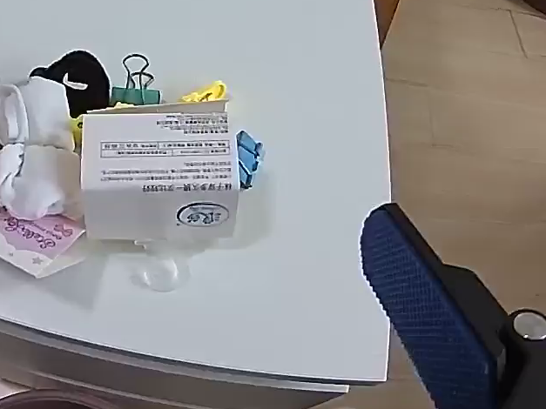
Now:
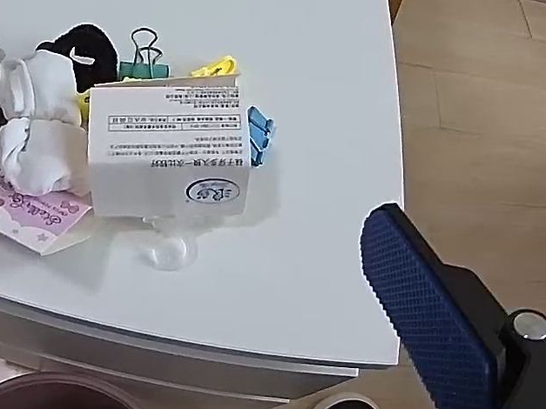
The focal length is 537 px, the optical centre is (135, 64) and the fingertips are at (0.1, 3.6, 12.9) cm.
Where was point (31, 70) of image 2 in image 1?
[25, 96]
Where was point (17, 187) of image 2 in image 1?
[12, 211]
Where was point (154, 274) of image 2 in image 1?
[146, 295]
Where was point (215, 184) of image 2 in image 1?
[205, 208]
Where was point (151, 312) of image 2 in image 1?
[143, 331]
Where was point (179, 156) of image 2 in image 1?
[169, 181]
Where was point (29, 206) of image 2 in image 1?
[23, 230]
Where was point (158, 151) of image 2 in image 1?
[150, 176]
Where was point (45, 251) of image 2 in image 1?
[40, 274]
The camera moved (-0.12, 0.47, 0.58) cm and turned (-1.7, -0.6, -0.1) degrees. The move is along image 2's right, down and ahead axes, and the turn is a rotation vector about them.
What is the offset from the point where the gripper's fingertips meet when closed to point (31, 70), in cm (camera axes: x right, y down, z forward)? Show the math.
Match in image 1: (25, 96)
Lens distortion: small
With the camera's turn undone = (25, 96) rotated by (1.7, 0.6, 0.1) degrees = (31, 80)
Shift in y = 80 − 70 = 10 px
Pixels from centre = 80 − 64 = 16 px
Depth = (focal length × move down − pixels from centre × move ahead) ÷ shift = (537 × 0.47 − 16 × 0.58) ÷ 10 = (252.39 − 9.28) ÷ 10 = 243.11 ÷ 10 = 24.3 cm
Right of the camera = (x − centre x) × depth ÷ focal length = (31 − 135) × 24.3 ÷ 537 = -4.7 cm
Down from the camera = (y − centre y) × depth ÷ focal length = (70 − 64) × 24.3 ÷ 537 = 0.3 cm
Offset = (right, down, depth) − fingertips = (-4.7, 0.3, 24.3) − (0.1, 3.6, 12.9) = (-4.8, -3.3, 11.4) cm
Would the fingertips close on that exact spot? no
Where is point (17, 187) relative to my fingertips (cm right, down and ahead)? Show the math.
Match in image 1: (12, 211)
Lens distortion: small
With the camera's turn undone = (12, 211) rotated by (1.7, 0.6, 0.1) degrees = (19, 193)
Shift in y = 193 − 187 = 6 px, too small to triangulate
Depth by eye ≈ 21.2 cm
Right of the camera ≈ -4.8 cm
Down from the camera ≈ 5.0 cm
Offset = (right, down, depth) − fingertips = (-4.8, 5.0, 21.2) − (0.1, 3.6, 12.9) = (-4.9, 1.4, 8.3) cm
Would the fingertips close on that exact spot? no
